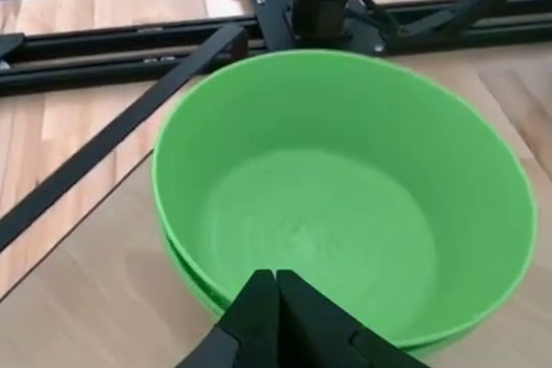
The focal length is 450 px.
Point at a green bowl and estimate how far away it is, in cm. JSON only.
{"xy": [336, 176], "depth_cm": 18.9}
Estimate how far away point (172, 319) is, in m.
0.178
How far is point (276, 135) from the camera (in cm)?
18.9
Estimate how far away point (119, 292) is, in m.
0.182
